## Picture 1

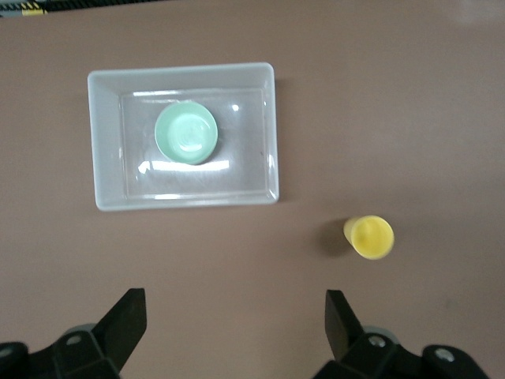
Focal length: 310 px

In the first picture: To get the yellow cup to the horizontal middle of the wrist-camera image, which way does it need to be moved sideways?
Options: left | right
left
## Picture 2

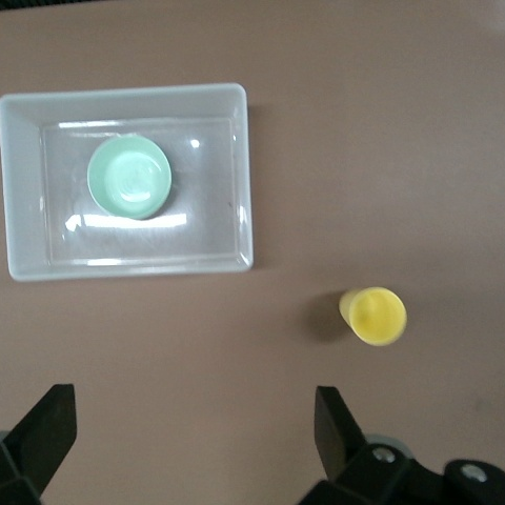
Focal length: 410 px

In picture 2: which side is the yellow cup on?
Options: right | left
right
